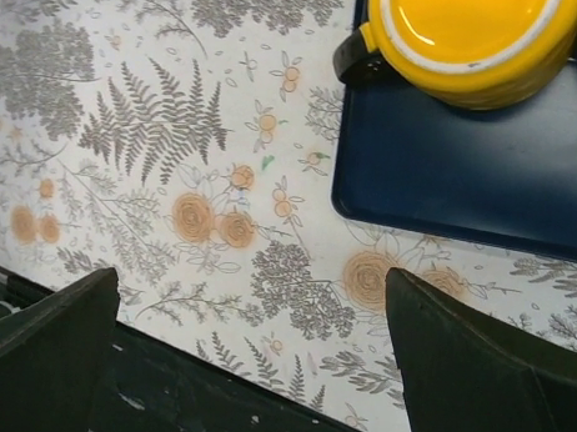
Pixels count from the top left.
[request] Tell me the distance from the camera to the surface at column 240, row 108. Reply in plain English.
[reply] Approximately 13.7 inches.
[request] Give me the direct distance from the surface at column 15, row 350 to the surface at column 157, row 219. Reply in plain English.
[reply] 12.6 inches or so.
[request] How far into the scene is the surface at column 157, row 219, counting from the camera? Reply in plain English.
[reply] About 15.6 inches from the camera.
